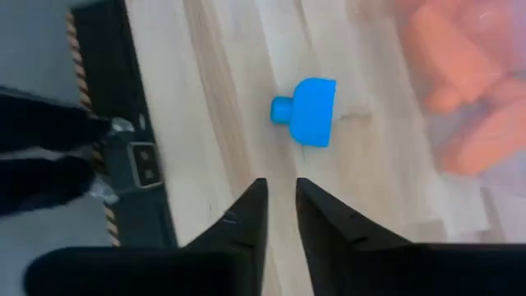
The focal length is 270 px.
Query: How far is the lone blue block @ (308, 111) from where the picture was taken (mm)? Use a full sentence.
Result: In this image, the depth of the lone blue block @ (308, 111) is roughly 249 mm.
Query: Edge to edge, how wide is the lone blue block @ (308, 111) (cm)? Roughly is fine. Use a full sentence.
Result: The lone blue block @ (308, 111) is roughly 6 cm across.
